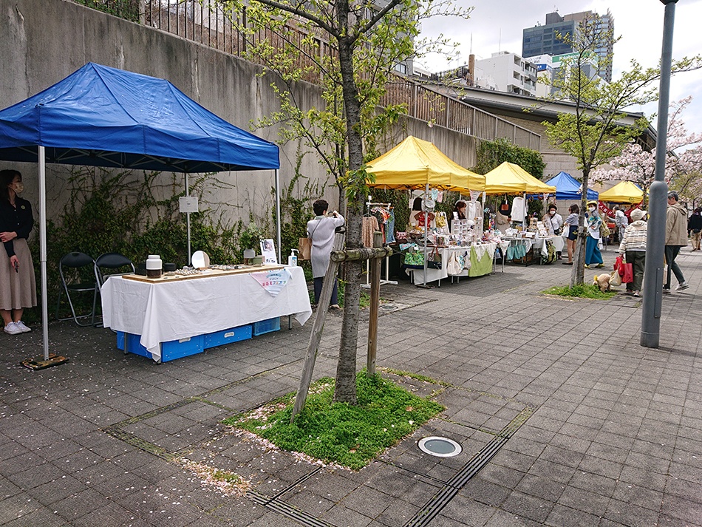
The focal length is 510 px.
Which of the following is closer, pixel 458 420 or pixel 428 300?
pixel 458 420

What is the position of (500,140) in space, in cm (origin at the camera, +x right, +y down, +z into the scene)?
(604, -495, 2042)

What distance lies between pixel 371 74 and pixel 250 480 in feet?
12.9

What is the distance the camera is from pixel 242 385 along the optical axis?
4.78 m

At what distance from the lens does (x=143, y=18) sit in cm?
824

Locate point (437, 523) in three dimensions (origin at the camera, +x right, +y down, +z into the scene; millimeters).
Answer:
(469, 1405, 2734)

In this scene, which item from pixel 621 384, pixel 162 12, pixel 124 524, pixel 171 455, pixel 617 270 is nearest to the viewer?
pixel 124 524

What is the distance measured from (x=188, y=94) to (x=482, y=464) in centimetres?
761

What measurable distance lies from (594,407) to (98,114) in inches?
223

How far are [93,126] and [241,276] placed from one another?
224 cm

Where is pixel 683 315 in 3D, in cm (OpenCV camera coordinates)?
(569, 89, 868)

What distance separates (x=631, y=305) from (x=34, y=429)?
946 centimetres

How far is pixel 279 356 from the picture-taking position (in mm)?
5707

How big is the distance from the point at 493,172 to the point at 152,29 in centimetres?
1094

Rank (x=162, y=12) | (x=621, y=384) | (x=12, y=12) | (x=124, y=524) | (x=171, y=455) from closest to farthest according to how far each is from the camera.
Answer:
(x=124, y=524) < (x=171, y=455) < (x=621, y=384) < (x=12, y=12) < (x=162, y=12)

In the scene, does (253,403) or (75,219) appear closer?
(253,403)

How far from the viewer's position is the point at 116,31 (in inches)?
295

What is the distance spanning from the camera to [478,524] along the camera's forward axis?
8.98 feet

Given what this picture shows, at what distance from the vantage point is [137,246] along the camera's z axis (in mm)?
7930

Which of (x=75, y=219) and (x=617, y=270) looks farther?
(x=617, y=270)

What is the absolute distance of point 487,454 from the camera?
11.5ft

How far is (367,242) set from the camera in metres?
9.91

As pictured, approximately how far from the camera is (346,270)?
3846 millimetres
